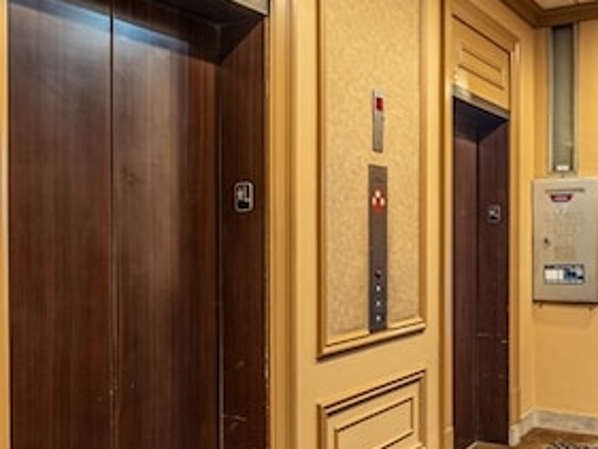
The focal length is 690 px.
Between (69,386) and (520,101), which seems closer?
(69,386)

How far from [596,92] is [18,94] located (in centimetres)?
430

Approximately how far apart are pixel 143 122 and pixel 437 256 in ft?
6.24

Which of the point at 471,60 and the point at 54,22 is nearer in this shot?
the point at 54,22

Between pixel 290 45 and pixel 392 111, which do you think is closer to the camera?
pixel 290 45

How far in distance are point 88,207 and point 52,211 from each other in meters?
0.13

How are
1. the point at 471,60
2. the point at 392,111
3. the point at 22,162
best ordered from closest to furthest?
the point at 22,162
the point at 392,111
the point at 471,60

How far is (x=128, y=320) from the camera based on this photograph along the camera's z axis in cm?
240

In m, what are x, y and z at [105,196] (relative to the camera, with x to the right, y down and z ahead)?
(-0.63, -0.09, 2.33)

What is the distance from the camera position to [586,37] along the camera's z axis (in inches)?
202

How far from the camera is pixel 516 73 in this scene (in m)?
4.87

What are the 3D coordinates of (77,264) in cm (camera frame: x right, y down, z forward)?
(-69, 13, 223)

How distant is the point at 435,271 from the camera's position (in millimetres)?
3733

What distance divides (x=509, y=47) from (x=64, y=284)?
12.2ft

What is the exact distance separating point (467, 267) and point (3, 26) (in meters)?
3.56

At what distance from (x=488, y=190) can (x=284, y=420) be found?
278 centimetres

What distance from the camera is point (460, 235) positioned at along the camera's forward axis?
184 inches

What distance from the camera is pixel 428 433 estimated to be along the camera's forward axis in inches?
145

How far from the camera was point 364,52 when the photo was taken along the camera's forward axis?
321 cm

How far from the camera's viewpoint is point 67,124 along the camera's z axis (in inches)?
87.5

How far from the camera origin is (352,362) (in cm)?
307

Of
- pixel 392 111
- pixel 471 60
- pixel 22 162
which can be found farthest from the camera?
pixel 471 60

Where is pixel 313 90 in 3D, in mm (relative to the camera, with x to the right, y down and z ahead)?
(69, -549, 2858)
